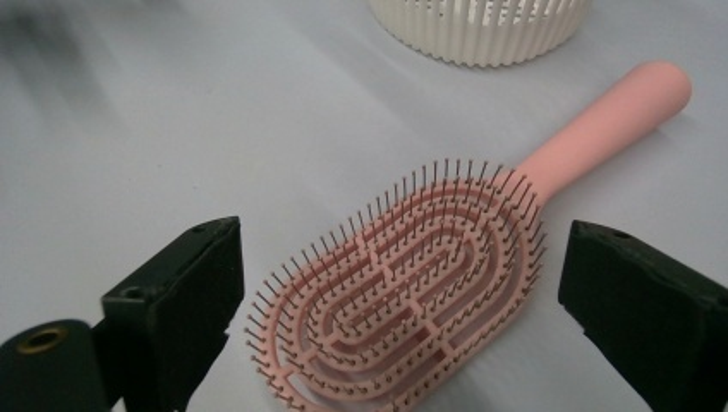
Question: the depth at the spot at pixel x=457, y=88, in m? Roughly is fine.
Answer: The spot at pixel x=457, y=88 is at a depth of 0.21 metres.

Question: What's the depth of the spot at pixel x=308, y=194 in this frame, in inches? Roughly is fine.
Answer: The camera sees the spot at pixel x=308, y=194 at a depth of 7 inches.

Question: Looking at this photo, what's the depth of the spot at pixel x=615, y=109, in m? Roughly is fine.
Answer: From the lens, the spot at pixel x=615, y=109 is about 0.17 metres away.

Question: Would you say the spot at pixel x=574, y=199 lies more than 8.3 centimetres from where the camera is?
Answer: yes

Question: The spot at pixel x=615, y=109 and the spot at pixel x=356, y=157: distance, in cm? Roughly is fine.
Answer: The Euclidean distance from the spot at pixel x=615, y=109 to the spot at pixel x=356, y=157 measures 13 centimetres.

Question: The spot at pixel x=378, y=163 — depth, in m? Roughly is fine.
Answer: The z-distance from the camera to the spot at pixel x=378, y=163 is 0.19 metres.

